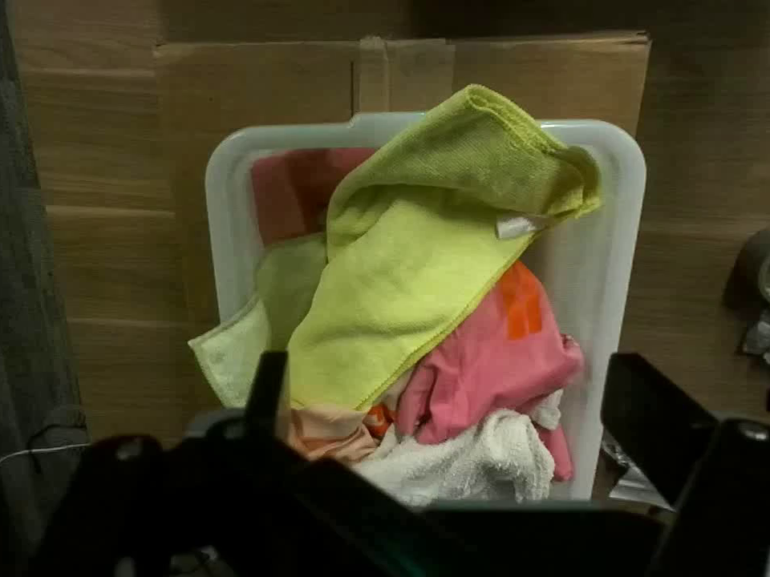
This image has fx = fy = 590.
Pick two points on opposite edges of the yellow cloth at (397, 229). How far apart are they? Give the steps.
Real span ≈ 12.2 cm
Edge pixels: (348, 174), (469, 312)
Apparent span = √((469 − 348)² + (312 − 174)²) = 184 px
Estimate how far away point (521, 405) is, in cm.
42.2
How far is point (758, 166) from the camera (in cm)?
67.3
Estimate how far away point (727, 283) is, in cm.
73.0
